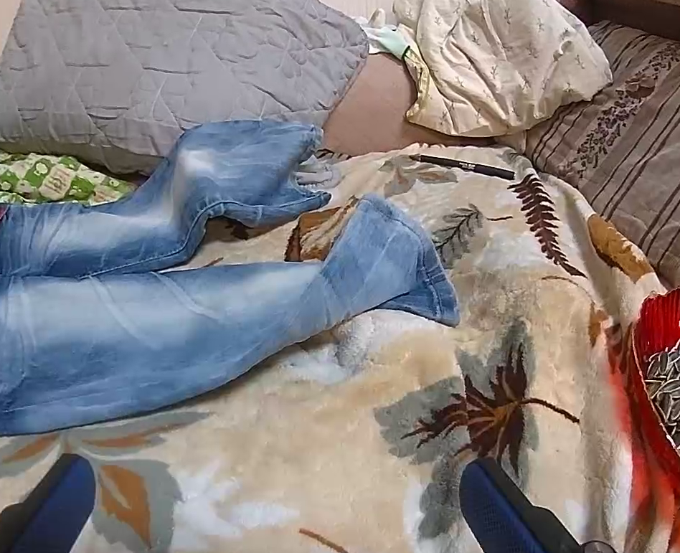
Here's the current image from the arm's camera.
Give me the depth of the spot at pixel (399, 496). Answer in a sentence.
The spot at pixel (399, 496) sits about 0.201 m away.
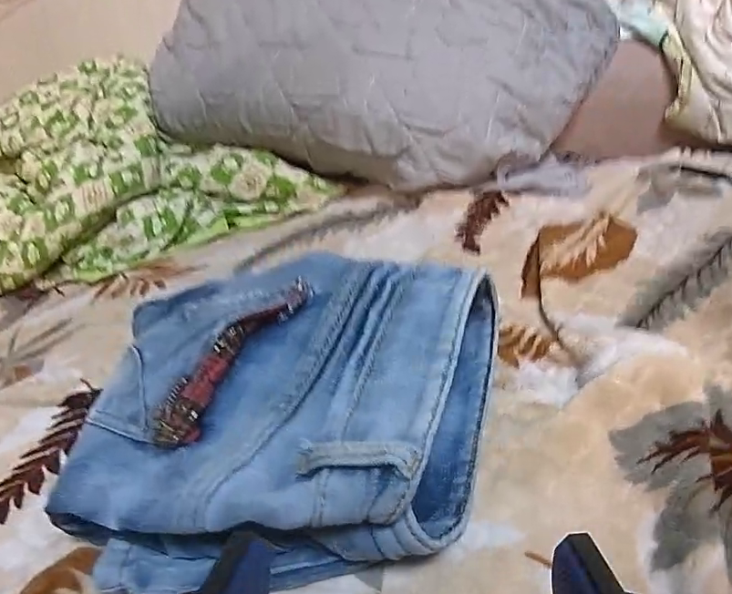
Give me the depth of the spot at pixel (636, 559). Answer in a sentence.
The spot at pixel (636, 559) sits about 0.206 m away.
